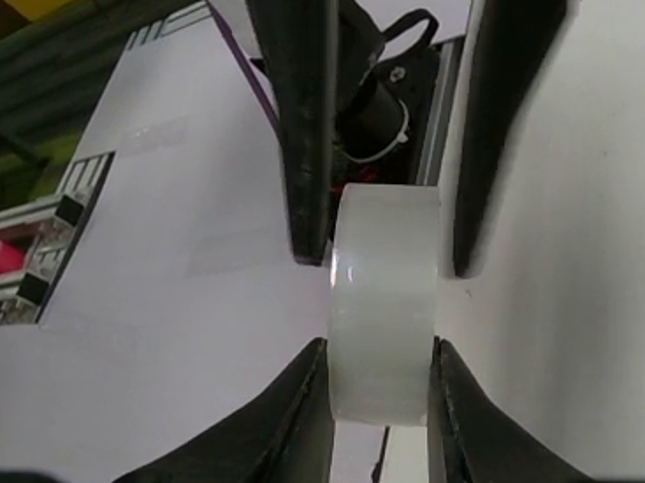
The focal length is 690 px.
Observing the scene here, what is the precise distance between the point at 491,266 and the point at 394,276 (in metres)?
0.361

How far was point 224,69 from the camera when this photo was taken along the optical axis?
0.866 meters

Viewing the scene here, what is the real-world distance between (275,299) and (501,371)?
0.229m

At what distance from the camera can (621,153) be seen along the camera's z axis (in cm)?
45.1

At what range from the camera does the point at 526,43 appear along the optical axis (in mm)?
122

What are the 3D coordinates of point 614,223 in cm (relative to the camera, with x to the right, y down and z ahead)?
(18.9, -1.2, 42.7)

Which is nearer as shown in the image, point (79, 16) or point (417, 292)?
point (417, 292)

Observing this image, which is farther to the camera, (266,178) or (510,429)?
(266,178)

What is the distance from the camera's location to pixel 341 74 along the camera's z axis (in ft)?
1.629

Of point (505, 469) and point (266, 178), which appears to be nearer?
point (505, 469)

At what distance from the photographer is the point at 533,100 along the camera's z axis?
1.725ft

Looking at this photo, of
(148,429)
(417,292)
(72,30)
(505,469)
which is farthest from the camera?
(72,30)

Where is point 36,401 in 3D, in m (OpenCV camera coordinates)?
(-0.293, 0.166, 0.742)

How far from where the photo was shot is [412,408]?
0.130 meters

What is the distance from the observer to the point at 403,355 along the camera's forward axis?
12.4 cm

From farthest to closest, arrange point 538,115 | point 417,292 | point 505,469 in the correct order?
point 538,115
point 417,292
point 505,469

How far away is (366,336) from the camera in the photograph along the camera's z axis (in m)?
0.125

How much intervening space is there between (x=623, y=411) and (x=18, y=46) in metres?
4.820

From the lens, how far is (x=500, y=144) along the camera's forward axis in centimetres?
13.0

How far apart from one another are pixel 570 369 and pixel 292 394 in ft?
1.075

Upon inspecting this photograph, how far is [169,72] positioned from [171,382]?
1.608 feet

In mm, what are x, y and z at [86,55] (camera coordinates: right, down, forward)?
(-1188, -947, 3744)

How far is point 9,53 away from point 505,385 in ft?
15.722
